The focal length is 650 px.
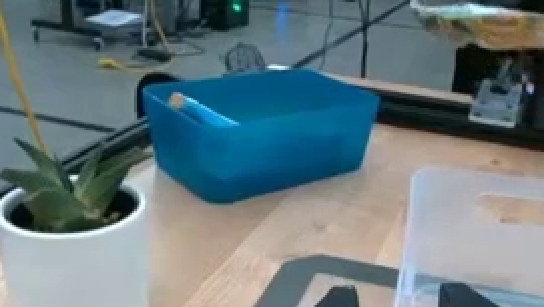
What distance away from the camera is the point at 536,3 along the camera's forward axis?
0.427m

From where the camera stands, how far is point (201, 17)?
3.902m

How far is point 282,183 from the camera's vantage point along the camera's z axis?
558mm

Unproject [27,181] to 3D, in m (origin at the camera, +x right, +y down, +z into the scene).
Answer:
(-0.129, 0.016, 0.357)

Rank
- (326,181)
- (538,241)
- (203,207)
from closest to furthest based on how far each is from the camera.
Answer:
(538,241) < (203,207) < (326,181)

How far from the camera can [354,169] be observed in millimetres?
609

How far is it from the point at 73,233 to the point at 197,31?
144.69 inches

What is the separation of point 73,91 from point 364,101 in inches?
101.05

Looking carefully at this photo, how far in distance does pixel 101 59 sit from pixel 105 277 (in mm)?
3291

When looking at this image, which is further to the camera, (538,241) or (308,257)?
(308,257)

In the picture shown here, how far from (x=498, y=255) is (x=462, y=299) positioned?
0.348 meters

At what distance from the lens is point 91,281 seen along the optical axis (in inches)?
13.39

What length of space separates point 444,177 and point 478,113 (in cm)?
33.5

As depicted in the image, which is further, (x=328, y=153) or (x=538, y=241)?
(x=328, y=153)

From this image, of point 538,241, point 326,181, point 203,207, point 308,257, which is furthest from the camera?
point 326,181

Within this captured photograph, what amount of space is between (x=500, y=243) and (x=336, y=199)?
16.7 cm

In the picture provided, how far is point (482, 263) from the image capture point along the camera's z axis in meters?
0.420

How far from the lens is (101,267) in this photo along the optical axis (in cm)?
33.9

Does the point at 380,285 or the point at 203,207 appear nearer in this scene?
the point at 380,285

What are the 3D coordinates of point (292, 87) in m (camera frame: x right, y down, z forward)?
(0.022, -0.066, 0.665)

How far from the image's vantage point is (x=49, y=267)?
0.334m

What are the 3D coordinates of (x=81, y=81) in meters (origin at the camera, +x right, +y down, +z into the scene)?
(-0.875, -0.330, 3.137)

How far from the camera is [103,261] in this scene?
0.339 metres
